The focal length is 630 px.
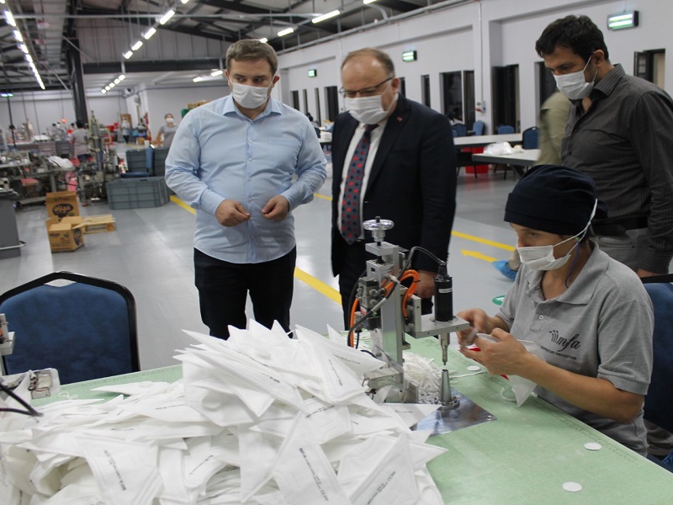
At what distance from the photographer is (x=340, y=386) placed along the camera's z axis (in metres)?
1.20

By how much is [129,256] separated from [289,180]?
441 centimetres

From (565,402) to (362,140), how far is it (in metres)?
1.24

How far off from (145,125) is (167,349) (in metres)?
23.6

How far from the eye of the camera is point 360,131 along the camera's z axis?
7.84ft

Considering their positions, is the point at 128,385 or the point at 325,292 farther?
the point at 325,292

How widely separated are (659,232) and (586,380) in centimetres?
87

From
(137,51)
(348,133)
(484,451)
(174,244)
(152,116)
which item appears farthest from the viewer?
(152,116)

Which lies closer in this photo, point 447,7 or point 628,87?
point 628,87

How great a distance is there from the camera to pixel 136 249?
6.76 m

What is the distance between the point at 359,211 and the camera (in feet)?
7.60

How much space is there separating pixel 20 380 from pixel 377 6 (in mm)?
14833

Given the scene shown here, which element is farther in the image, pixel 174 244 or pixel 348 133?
pixel 174 244

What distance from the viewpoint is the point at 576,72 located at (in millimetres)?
2093

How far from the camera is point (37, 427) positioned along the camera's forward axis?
3.87ft

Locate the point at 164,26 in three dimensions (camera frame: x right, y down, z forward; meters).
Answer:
(-5.93, -7.80, 22.14)

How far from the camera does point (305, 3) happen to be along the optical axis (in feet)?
52.6

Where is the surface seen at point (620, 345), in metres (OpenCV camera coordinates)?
(0.62, 0.20, 1.35)

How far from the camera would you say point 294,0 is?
1597cm

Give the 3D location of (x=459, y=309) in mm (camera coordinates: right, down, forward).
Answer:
(808, 372, 4124)

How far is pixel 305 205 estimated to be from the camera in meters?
9.05

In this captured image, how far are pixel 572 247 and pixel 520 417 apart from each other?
0.41 metres

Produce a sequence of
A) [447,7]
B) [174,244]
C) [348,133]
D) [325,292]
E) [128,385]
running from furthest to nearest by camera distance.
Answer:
[447,7]
[174,244]
[325,292]
[348,133]
[128,385]
